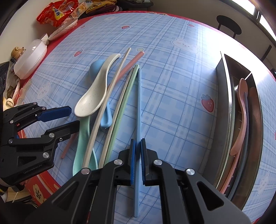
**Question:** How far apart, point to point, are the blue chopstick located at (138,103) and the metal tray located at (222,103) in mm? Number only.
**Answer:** 127

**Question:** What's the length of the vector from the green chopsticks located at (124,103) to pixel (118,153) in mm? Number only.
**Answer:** 69

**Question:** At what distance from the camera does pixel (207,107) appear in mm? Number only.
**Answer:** 138

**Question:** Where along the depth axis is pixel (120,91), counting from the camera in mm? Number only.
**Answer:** 162

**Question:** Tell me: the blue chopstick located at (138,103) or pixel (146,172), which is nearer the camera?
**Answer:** pixel (146,172)

